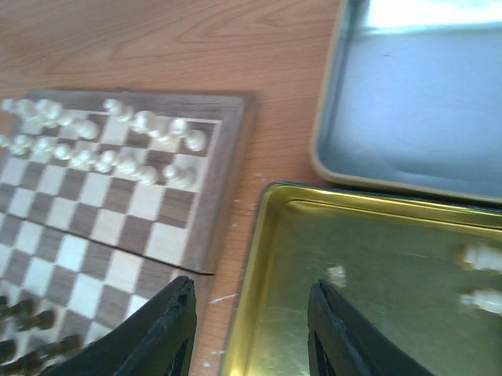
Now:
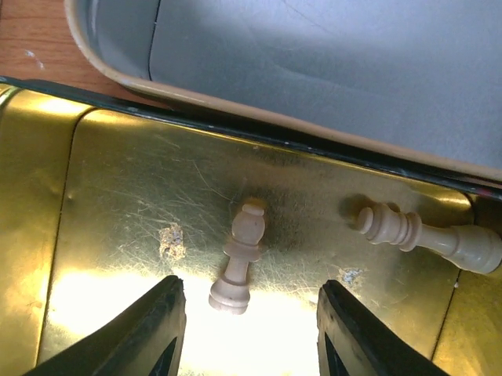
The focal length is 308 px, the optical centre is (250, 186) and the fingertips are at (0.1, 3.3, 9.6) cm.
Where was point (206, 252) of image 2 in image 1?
[360, 283]
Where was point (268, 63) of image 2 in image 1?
[391, 168]
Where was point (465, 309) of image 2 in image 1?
out of view
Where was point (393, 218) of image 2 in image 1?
[490, 249]
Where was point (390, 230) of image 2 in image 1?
[490, 259]
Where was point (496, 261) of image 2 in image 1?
out of view
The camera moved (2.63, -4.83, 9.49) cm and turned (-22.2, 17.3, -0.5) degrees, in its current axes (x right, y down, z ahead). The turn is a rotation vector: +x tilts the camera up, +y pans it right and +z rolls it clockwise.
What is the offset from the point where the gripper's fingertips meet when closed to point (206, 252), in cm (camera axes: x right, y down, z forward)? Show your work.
Same point in image 1: (360, 283)
Lens distortion: small
Without the rotation = (360, 283) rotated by (22.2, -17.3, 0.5) degrees = (259, 158)
Parallax in y = 158 - 252 = -94 px
Pixels from centre = 158 - 186 = -28 px
Depth = (focal length * move down - pixels from centre * move ahead) / parallax = (308 * (-4.83) - (-28) * 9.49) / (-94) = (-1487.64 - (-265.72)) / (-94) = -1221.92 / (-94) = 13.0 cm
Right of the camera = (x - centre x) * depth / focal length = (206 - 250) * 13.0 / 308 = -1.9 cm
Down from the camera = (y - centre y) * depth / focal length = (252 - 186) * 13.0 / 308 = 2.8 cm
From the fingertips = (right, down, depth) - fingertips = (-1.9, 2.8, 13.0) - (0.1, 3.3, 9.6) = (-2.0, -0.5, 3.4) cm
If I closed now, would that point be between the fingertips? no
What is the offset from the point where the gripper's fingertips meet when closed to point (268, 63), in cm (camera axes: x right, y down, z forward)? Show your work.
Same point in image 1: (391, 168)
Lens distortion: small
Without the rotation = (391, 168) rotated by (22.2, -17.3, 0.5) degrees = (297, 47)
Parallax in x = 297 - 268 = 29 px
Pixels from centre = 297 - 250 = 47 px
Depth = (focal length * move right - pixels from centre * move ahead) / parallax = (308 * 2.63 - 47 * 9.49) / 29 = (810.04 - 446.03) / 29 = 364.01 / 29 = 12.6 cm
Right of the camera = (x - centre x) * depth / focal length = (268 - 250) * 12.6 / 308 = 0.7 cm
Down from the camera = (y - centre y) * depth / focal length = (63 - 186) * 12.6 / 308 = -5.0 cm
From the fingertips = (right, down, depth) - fingertips = (0.7, -5.0, 12.6) - (0.1, 3.3, 9.6) = (0.6, -8.3, 3.0) cm
If I closed now, would that point be between the fingertips? no
